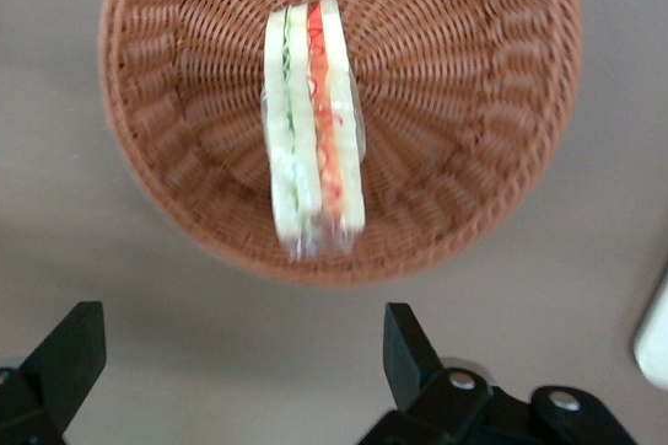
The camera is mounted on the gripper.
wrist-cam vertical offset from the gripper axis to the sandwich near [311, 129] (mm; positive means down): -50
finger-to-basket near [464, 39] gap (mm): 243
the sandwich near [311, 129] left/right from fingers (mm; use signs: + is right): 28
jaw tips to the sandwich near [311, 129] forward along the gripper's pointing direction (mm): 106
